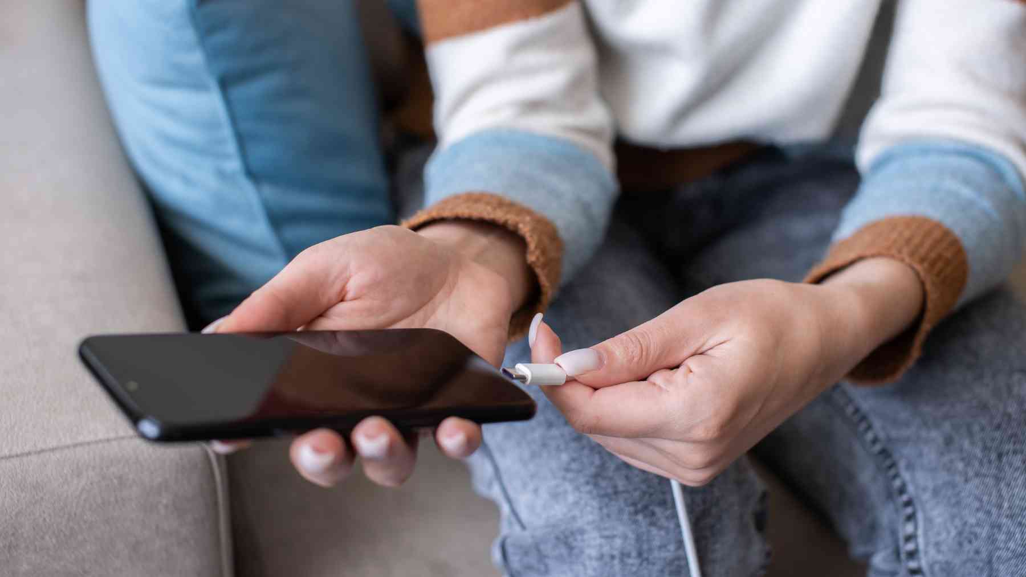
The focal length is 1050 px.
Between the black smartphone at 297,381 and the point at 512,434, which is at greater depth?
[A] the point at 512,434 [B] the black smartphone at 297,381

A

What distance is the point at 986,487 from the camera at?
[A] 218.8cm [B] 105.7cm [C] 452.9cm [D] 51.1cm

D

Give the 3D distance separating the point at 512,434 and the black smartphone at 297,381.
[A] 18.0cm [B] 10.1cm

A

Distance, the point at 761,368 to the point at 127,491?
[A] 17.9cm [B] 26.2cm

B

Estimate how far from the lens the point at 127,491 is.
[A] 64.4cm [B] 43.1cm

B

How far into the scene is the point at 761,368, counting from the camera?
[A] 22.0cm [B] 42.3cm

B

